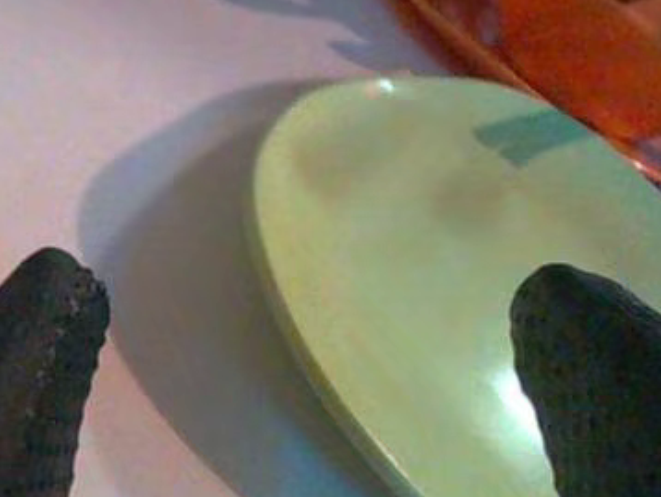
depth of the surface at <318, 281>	0.168 m
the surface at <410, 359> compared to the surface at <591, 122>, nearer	The surface at <410, 359>
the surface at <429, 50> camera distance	0.345 m
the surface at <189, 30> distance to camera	0.251 m
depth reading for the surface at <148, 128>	0.199 m
